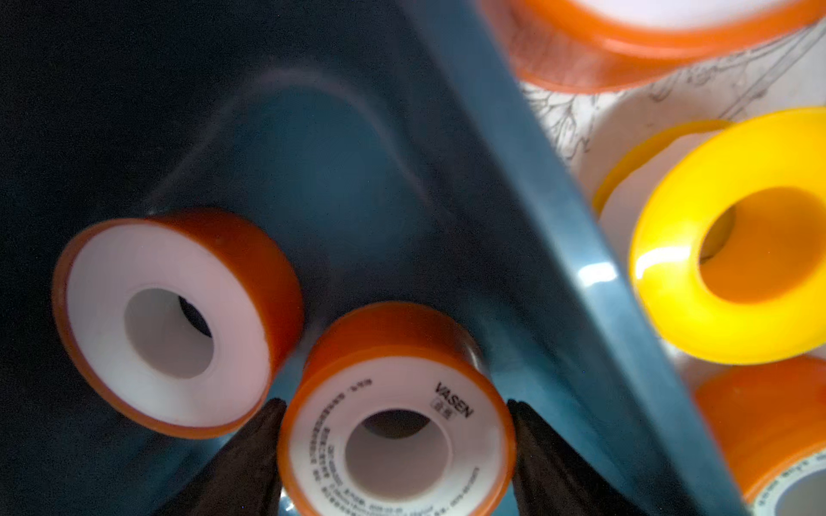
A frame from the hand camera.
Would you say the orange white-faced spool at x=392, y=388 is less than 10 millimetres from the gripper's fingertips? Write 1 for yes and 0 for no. 0
